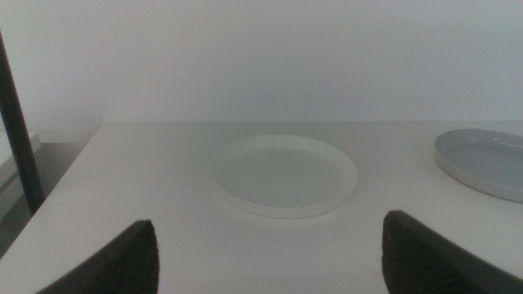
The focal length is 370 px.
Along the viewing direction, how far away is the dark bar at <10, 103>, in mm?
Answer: About 378 mm.
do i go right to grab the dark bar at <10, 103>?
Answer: No
